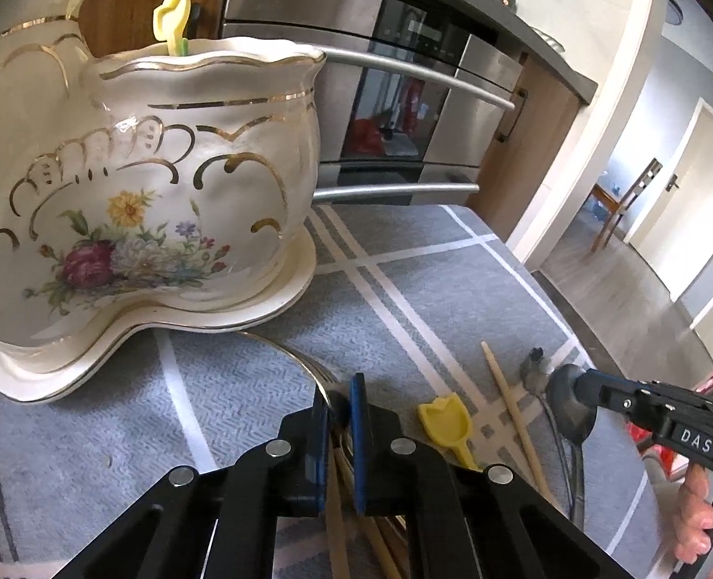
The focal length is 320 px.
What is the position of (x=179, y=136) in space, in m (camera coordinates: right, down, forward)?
(-0.043, -0.039, 0.063)

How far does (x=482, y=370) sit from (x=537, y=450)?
5.7cm

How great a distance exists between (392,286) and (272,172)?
0.386ft

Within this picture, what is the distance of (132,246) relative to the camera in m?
0.075

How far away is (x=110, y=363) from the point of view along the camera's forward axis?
10.8cm

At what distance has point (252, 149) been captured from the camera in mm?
75

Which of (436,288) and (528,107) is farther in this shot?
(528,107)

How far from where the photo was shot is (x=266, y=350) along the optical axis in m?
0.138

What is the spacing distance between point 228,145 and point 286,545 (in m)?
0.129

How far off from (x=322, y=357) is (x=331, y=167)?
0.403 m

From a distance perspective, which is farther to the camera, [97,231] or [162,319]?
[162,319]

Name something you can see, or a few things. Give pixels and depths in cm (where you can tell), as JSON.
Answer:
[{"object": "gold fork", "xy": [327, 380]}, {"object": "desk", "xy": [444, 288], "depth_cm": 19.9}, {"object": "floral ceramic holder", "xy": [126, 186], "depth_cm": 6.3}]

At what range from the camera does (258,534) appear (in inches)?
1.80

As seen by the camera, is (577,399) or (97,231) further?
(577,399)

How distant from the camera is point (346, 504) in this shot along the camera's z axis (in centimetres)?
9.9

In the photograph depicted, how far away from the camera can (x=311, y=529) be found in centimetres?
9.0

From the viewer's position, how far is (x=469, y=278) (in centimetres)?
21.4

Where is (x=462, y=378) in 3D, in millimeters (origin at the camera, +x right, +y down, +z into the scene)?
(56, 46, 154)
